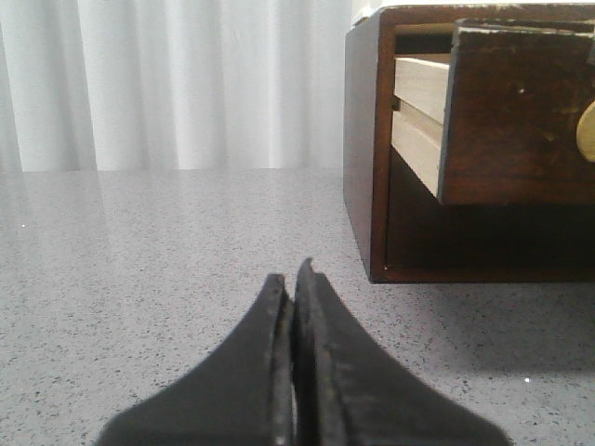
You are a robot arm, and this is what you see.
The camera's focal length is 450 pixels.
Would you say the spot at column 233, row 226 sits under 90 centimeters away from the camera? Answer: yes
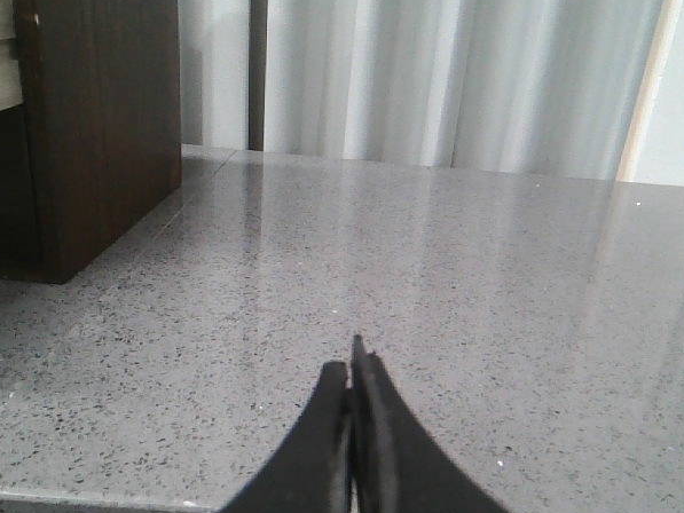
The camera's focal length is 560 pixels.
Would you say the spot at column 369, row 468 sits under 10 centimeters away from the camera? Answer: yes
